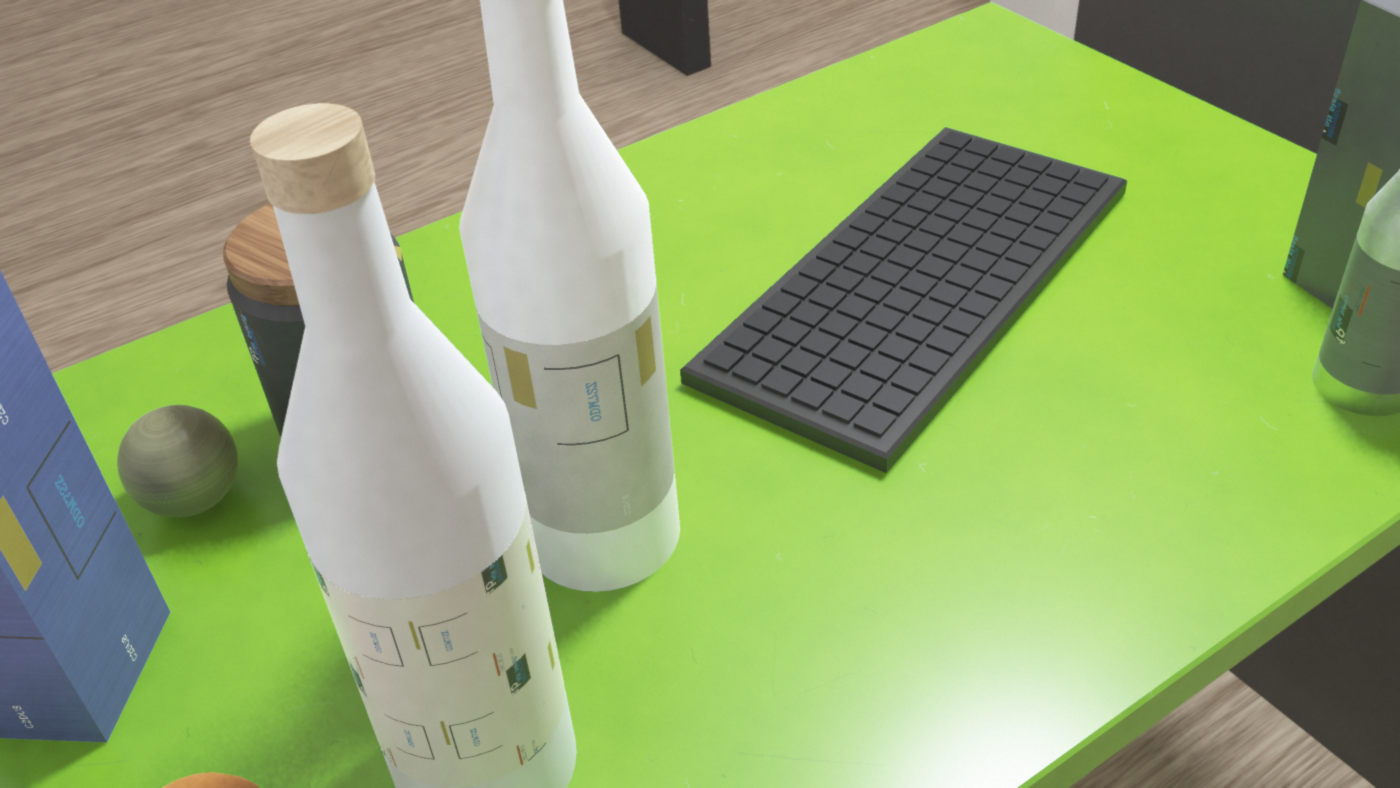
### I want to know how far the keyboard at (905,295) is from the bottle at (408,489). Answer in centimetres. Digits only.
41.4

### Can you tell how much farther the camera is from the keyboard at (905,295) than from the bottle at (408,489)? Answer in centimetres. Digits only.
34.9

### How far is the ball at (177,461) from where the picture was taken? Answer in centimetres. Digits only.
64.2

